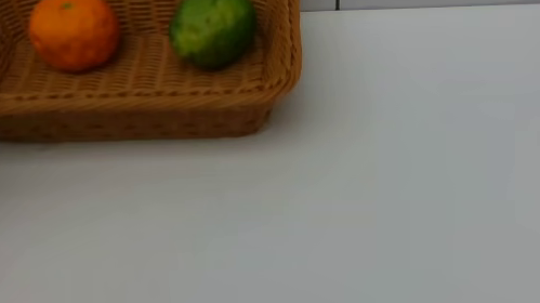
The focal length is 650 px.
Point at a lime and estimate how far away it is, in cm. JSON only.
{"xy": [214, 21], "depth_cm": 55.9}
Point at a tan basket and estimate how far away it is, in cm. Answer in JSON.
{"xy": [147, 95], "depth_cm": 49.1}
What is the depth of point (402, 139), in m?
0.55
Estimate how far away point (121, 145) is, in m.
0.55
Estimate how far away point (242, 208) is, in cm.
49.8
